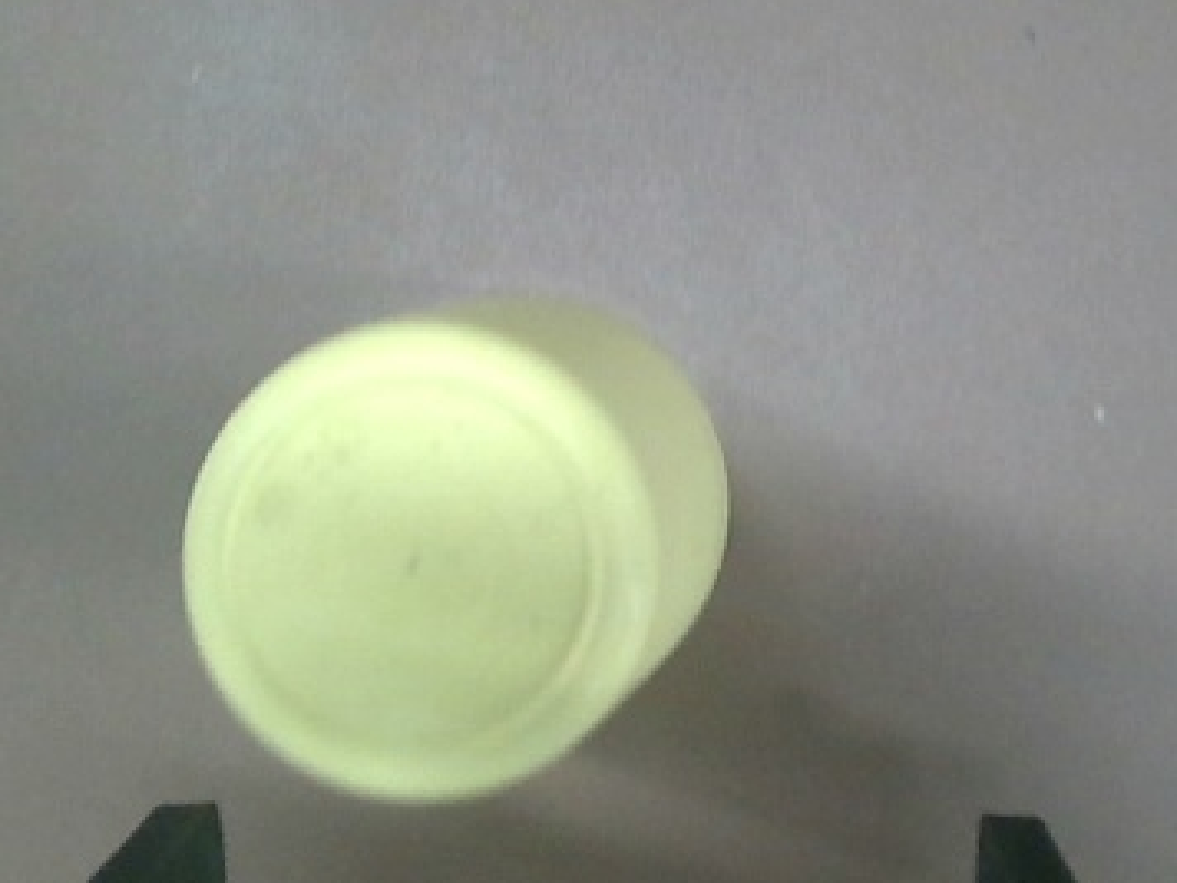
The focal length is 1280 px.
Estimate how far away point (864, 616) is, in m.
0.227
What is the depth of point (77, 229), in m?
0.228
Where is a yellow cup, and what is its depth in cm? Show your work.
Location: (451, 550)
Edges: (282, 366), (621, 706)
Size in the image = sqrt((621 - 282)**2 + (706 - 366)**2) = 480 px
Physical size ~ 5.5 cm
Distance from the camera = focal length * physical size / size in the image = 1280 * 5.5 / 480 = 14.7 cm
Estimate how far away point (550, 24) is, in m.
0.228
